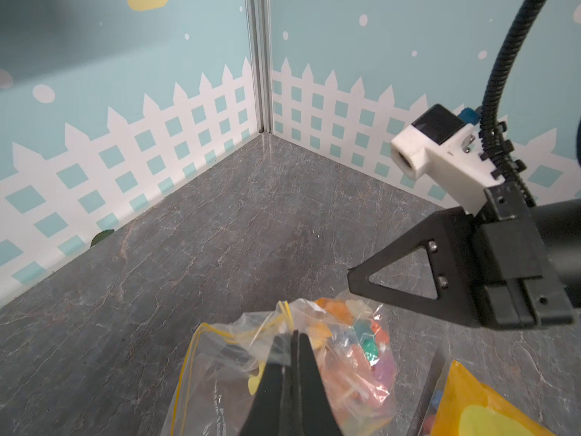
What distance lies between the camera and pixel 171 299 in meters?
0.340

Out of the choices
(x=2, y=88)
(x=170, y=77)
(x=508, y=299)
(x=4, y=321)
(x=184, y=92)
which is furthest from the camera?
(x=184, y=92)

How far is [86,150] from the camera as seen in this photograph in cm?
37.2

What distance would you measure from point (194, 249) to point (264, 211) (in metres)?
0.135

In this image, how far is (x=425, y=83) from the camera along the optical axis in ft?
1.336

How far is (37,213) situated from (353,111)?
56.5 cm

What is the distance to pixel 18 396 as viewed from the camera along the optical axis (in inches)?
10.56

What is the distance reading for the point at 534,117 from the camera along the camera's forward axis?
0.353 meters

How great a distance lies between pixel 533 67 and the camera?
1.065 feet

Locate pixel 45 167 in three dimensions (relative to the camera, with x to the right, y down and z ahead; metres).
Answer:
(-0.345, -0.067, 0.340)

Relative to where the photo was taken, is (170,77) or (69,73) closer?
(69,73)

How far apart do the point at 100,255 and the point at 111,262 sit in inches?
1.00

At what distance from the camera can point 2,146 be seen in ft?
0.980

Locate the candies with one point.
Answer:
(362, 335)

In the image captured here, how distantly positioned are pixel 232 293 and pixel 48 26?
385mm

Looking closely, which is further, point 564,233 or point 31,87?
point 31,87

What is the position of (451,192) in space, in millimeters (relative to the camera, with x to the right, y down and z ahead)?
(123, -19, 186)

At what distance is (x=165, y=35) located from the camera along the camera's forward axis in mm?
392
